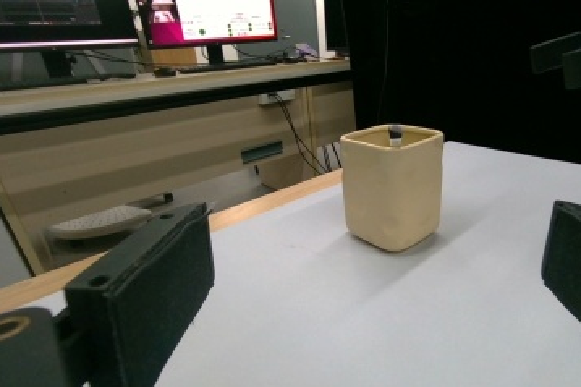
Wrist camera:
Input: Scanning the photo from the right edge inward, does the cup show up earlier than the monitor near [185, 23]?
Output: Yes.
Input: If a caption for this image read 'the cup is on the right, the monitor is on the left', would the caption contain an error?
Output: No.
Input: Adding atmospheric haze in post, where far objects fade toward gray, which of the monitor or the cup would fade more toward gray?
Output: The monitor.
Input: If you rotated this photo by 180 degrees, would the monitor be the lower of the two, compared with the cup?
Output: Yes.
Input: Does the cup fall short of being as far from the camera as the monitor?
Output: Yes.
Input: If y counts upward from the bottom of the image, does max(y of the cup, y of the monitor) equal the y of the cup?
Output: No.
